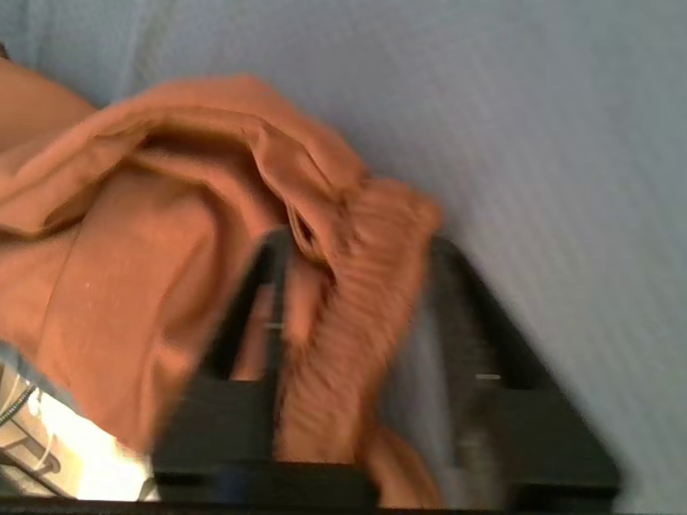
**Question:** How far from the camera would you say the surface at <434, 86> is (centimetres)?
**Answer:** Approximately 21 centimeters.

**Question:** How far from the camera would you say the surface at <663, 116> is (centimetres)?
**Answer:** Approximately 17 centimeters.

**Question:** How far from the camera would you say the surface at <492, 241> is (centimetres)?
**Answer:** Approximately 20 centimeters.

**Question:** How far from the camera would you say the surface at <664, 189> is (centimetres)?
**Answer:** Approximately 18 centimeters.

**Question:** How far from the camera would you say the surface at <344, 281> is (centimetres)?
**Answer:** Approximately 20 centimeters.

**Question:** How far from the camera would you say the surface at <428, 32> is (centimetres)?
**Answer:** Approximately 21 centimeters.

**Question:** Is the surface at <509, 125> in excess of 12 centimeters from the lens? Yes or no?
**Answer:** Yes.

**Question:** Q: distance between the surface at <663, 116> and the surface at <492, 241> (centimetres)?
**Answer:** Approximately 8 centimeters.

